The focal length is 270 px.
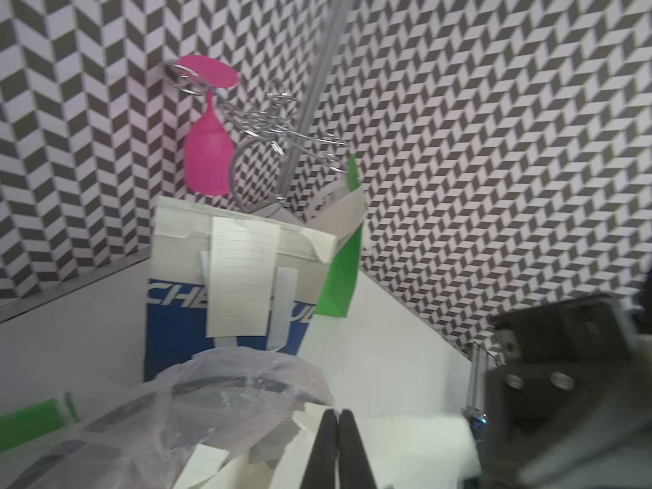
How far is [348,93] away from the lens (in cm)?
68.1

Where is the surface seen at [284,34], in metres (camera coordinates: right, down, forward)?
(-0.077, -0.369, 0.543)

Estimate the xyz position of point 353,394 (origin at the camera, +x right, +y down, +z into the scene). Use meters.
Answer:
(0.052, 0.269, 0.505)

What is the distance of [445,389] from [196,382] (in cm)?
60.6

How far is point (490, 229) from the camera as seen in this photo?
64.8 cm

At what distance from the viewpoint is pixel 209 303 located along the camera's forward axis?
298 millimetres

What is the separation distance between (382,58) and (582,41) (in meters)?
0.339

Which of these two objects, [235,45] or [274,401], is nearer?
[274,401]

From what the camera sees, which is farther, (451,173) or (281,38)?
(451,173)

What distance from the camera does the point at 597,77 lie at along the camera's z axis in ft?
1.592

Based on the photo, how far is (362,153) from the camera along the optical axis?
2.366 ft

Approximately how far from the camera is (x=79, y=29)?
12.07 inches

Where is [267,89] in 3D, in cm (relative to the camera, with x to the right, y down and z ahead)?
(-11.9, -29.7, 58.6)

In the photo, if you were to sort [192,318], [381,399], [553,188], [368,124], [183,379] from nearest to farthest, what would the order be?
[183,379] → [192,318] → [381,399] → [553,188] → [368,124]

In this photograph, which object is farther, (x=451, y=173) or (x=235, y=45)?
(x=451, y=173)

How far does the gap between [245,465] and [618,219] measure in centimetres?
74.1

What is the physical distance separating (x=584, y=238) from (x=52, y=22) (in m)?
0.878

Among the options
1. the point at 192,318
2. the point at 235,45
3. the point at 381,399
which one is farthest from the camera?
the point at 381,399

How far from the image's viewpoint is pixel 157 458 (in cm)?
16.2

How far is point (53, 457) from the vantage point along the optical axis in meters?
0.129

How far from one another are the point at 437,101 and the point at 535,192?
0.891ft

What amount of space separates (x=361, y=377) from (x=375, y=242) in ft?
1.224

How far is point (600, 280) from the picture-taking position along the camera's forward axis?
0.581m
